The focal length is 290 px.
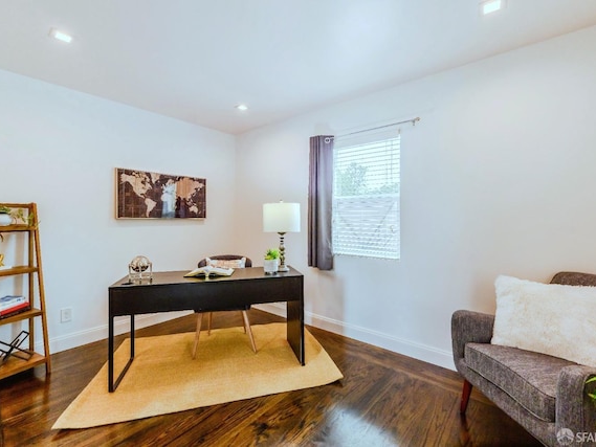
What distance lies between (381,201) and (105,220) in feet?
9.15

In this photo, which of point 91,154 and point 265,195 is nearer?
point 91,154

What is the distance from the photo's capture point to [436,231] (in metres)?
2.45

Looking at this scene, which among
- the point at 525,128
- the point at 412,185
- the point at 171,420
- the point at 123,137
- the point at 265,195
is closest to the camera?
the point at 171,420

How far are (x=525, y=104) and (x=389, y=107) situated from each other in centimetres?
101

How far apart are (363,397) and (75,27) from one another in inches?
120

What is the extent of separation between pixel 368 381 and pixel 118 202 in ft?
9.49

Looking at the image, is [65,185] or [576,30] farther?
[65,185]

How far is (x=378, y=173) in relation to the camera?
9.11 feet

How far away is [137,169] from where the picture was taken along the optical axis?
3144mm

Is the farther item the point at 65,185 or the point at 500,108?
the point at 65,185

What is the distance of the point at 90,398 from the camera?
74.2 inches

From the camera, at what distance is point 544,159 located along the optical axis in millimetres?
2010

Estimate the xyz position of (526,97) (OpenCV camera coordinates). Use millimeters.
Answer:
(1614, -890, 2070)

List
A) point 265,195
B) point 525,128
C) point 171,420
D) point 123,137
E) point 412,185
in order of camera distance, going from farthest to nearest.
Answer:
point 265,195, point 123,137, point 412,185, point 525,128, point 171,420

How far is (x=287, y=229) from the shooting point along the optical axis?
8.20ft

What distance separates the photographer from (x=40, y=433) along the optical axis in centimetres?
158

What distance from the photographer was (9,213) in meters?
2.17

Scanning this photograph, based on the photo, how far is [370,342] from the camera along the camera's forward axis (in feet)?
9.21

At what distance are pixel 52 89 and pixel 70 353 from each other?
2.39 meters

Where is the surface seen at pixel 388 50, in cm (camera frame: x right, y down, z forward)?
(65, -125, 210)

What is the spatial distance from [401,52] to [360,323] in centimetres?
238

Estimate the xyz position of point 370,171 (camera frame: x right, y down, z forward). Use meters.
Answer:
(0.71, -0.51, 2.83)
